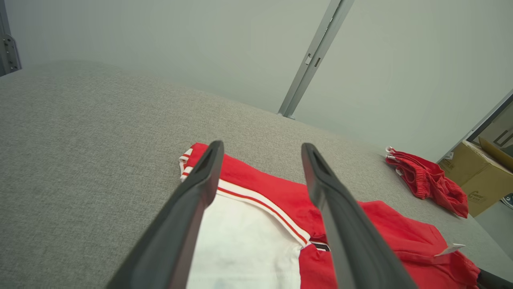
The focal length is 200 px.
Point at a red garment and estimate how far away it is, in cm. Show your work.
Pixel: (423, 175)
Endpoints: (420, 197), (435, 163)
Span in the image = √((435 - 420)² + (197 - 163)²) = 37 px
Actual span ≈ 7.7 cm
Depth = focal length · actual span / span in the image = 200 · 7.7 / 37 = 41.6 cm
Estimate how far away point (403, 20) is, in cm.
62.9
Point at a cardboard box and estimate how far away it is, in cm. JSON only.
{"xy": [469, 165], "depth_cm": 89.8}
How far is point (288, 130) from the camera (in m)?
0.416
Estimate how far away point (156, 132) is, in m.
0.272
